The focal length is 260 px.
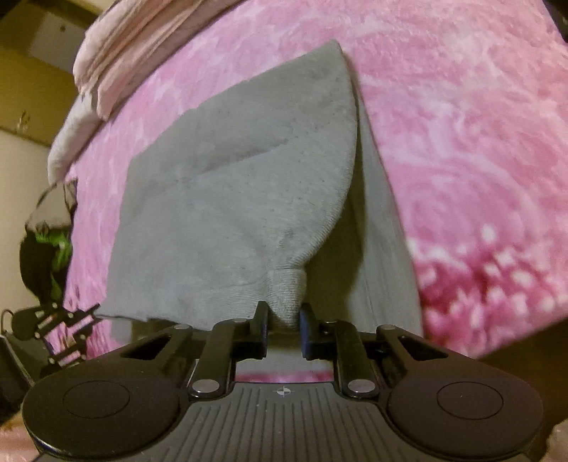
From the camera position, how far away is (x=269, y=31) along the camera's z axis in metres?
0.341

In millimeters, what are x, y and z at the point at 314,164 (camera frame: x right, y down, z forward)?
(33, -65, 206)

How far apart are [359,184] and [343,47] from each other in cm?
19.9

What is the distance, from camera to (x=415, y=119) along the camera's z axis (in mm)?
202

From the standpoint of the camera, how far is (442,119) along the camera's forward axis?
0.186 m

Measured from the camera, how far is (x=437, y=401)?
4.6cm

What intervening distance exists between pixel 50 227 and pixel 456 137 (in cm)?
107.4

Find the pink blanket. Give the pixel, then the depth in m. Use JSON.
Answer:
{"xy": [461, 124], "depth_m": 0.174}

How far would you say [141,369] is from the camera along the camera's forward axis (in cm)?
6.1

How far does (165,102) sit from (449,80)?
51.5cm

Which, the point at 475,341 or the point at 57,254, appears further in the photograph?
the point at 57,254

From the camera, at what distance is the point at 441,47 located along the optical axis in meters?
0.181

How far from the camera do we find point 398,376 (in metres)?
0.062

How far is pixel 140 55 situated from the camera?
0.532 meters

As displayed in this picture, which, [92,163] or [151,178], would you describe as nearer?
[151,178]

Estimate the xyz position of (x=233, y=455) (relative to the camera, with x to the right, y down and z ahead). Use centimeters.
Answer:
(-0.8, 4.1, 3.9)

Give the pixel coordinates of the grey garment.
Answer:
(230, 199)

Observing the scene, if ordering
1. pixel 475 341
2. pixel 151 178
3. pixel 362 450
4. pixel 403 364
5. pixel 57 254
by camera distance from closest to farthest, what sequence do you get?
pixel 362 450 < pixel 403 364 < pixel 475 341 < pixel 151 178 < pixel 57 254

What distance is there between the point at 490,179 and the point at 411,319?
136 millimetres
